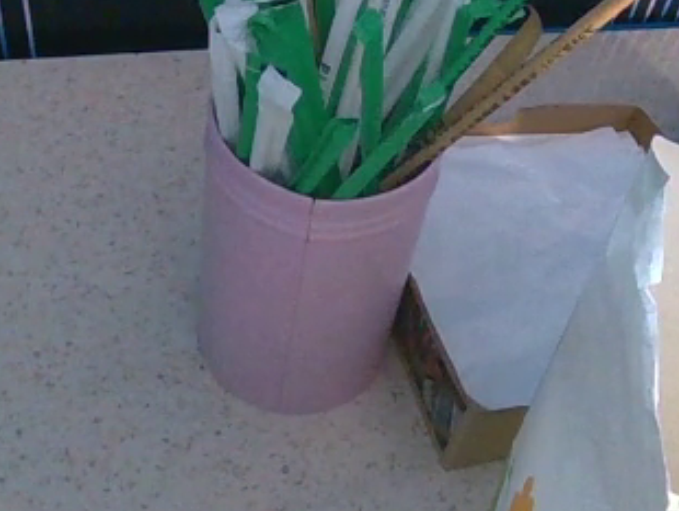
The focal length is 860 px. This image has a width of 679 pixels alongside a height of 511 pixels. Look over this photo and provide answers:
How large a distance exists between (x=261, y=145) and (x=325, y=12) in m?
0.070

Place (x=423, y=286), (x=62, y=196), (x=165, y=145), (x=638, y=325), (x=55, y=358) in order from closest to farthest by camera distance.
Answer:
(x=638, y=325)
(x=55, y=358)
(x=423, y=286)
(x=62, y=196)
(x=165, y=145)

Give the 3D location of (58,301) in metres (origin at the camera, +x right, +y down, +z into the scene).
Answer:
(-0.154, 0.025, 0.474)

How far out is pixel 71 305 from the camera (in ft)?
1.552

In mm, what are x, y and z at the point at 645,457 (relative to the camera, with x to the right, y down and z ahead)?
(59, 39, 161)

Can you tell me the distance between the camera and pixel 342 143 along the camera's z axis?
0.300 meters

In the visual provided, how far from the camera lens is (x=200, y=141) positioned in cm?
57.8

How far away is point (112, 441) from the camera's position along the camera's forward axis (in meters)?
0.421

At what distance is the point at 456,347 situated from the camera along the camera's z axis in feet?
1.495

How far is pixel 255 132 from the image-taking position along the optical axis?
0.317 m

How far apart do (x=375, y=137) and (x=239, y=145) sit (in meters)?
0.055

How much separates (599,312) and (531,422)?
7.2cm

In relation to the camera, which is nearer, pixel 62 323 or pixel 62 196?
pixel 62 323

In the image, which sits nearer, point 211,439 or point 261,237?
point 261,237

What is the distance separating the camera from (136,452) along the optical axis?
16.52 inches

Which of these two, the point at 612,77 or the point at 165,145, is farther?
the point at 612,77

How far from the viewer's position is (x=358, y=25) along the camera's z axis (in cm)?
27.9

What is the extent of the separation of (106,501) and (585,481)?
10.66 inches

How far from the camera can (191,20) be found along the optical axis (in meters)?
0.652

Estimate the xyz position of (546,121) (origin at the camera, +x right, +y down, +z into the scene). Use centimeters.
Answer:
(14.0, -9.0, 57.3)

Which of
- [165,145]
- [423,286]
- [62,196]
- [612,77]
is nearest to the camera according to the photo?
[423,286]

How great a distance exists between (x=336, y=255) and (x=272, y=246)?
0.087 feet

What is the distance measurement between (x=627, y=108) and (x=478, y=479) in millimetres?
289
